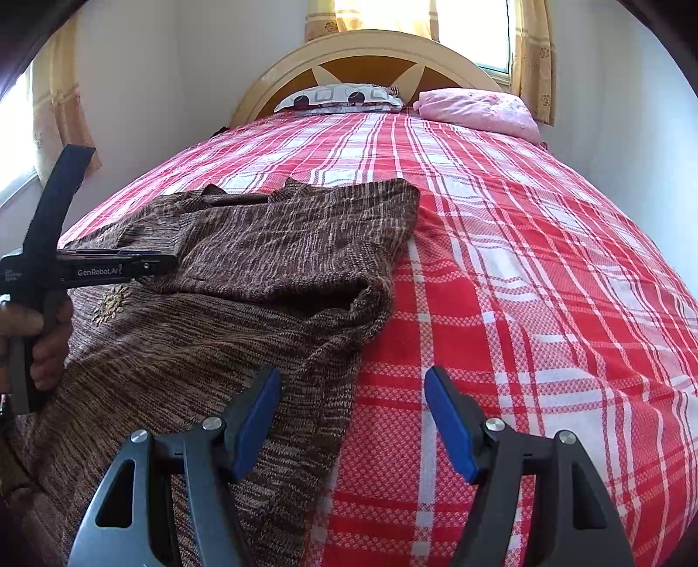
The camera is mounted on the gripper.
Seen from the camera, the spot at x=408, y=279 lies at a depth of 7.2 inches.
In this image, the depth of the spot at x=515, y=288 is roughly 6.9 inches.
The depth at the spot at x=441, y=293 is 6.5 inches.
The vector from the spot at x=296, y=332 to the spot at x=142, y=296 has a length of 6.8 inches.
The photo places the spot at x=296, y=332 at a depth of 5.1 inches.
The real-world distance between the spot at x=350, y=514 and the spot at x=315, y=484 is approximately 0.7 inches.
